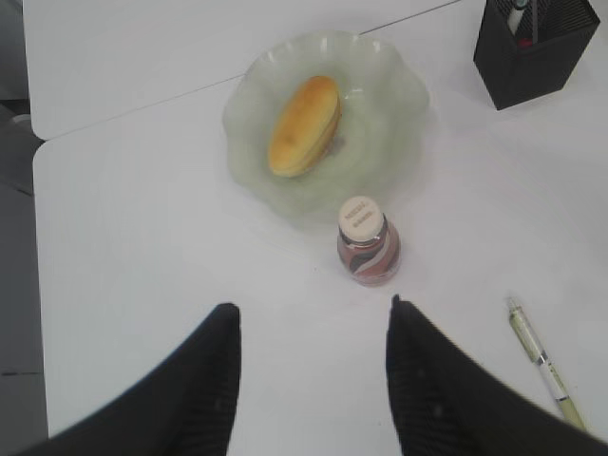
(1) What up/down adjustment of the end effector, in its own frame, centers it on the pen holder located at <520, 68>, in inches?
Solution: Shift 1.6 in up.
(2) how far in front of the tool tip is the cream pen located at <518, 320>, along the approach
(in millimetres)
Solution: It's 274 mm.
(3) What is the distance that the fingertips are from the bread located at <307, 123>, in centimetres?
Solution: 38.0 cm.
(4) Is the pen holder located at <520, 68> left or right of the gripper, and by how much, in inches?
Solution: 7.8 in right.
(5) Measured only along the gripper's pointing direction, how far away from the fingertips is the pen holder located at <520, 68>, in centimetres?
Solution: About 36.1 cm, forward only.
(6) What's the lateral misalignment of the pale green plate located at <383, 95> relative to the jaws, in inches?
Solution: 3.2 in right or so.
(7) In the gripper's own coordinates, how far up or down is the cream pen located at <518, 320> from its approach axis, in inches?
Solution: It's 7.0 in down in the gripper's frame.
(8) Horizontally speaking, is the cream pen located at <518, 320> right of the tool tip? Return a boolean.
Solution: true
